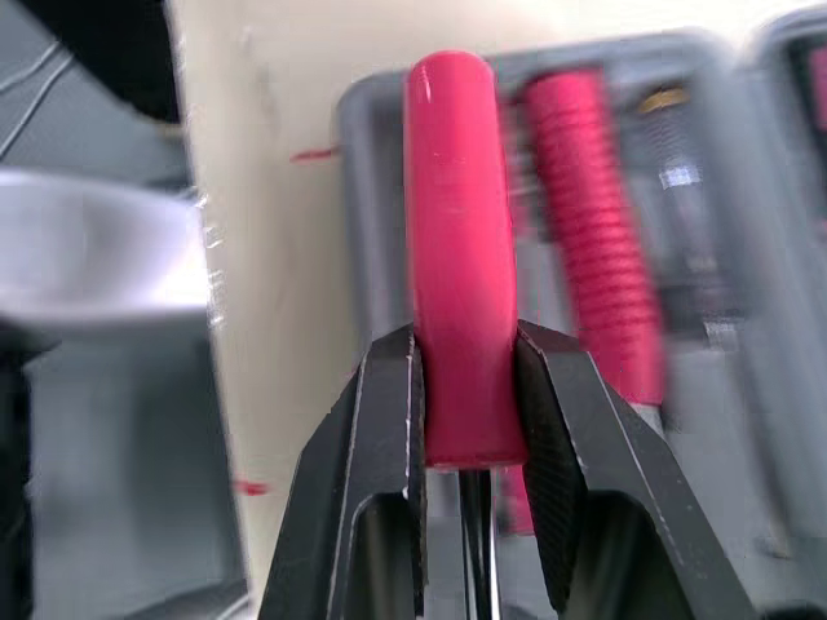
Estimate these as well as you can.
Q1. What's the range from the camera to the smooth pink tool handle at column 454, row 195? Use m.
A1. Around 0.093 metres.

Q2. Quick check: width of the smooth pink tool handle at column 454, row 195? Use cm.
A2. Around 1.9 centimetres.

